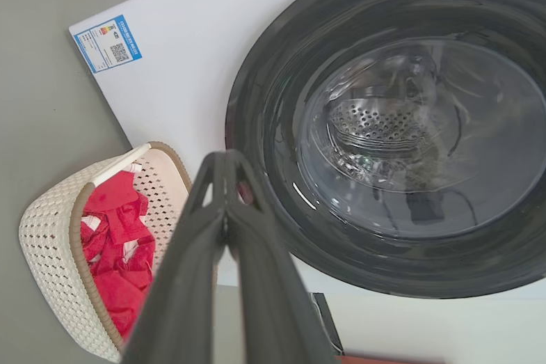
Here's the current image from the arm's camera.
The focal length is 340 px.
the blue-edged label at column 108, row 46 grasp width: 2.5 inches
the blue-edged label at column 108, row 46 camera depth: 20.8 inches
